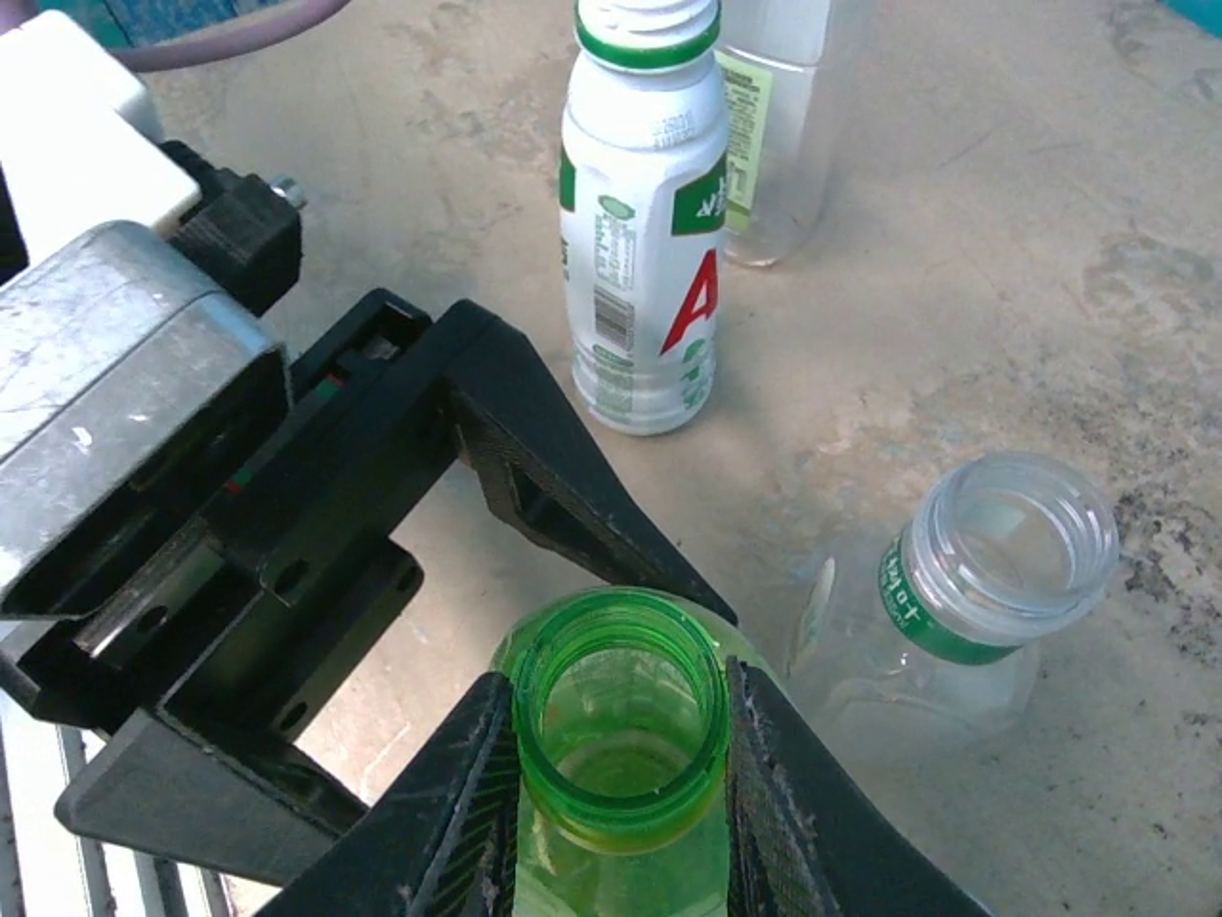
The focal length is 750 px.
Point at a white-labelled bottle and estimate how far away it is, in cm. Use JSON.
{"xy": [646, 123], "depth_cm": 21.2}
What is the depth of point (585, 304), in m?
0.284
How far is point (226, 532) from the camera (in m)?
0.130
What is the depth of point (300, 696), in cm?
16.5
